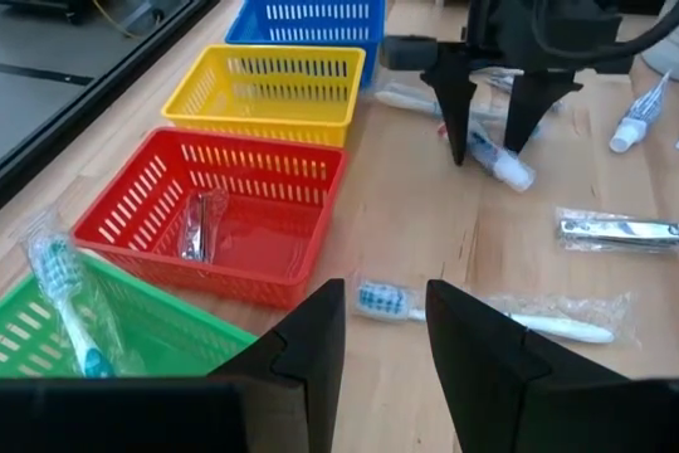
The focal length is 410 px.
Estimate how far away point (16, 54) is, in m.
2.239
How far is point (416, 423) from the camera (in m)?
0.225
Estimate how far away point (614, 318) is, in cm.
25.8
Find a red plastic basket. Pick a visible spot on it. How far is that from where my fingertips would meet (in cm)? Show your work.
Where the fingertips would meet: pixel (388, 301), depth ≈ 11.0 cm
Red plastic basket: pixel (228, 215), depth ≈ 32.0 cm
Ahead = object depth - fingertip depth = 32.0 - 11.0 = 21.0 cm
Right of the fingertips ≈ -10.6 cm
Down from the fingertips ≈ -3.0 cm
Distance = sqrt(ahead^2 + right^2 + down^2) = sqrt(21.0^2 + (-10.6)^2 + (-3.0)^2) = 23.7 cm
